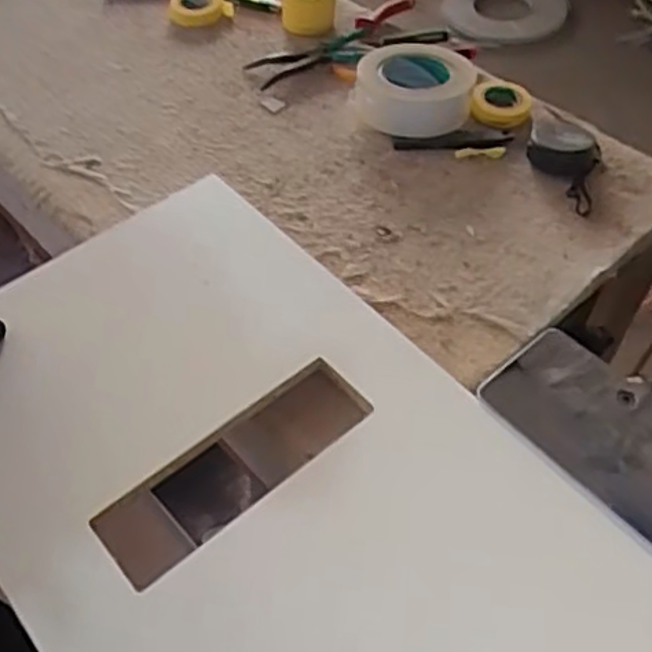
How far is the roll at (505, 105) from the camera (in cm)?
86.1
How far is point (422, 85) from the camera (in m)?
0.843
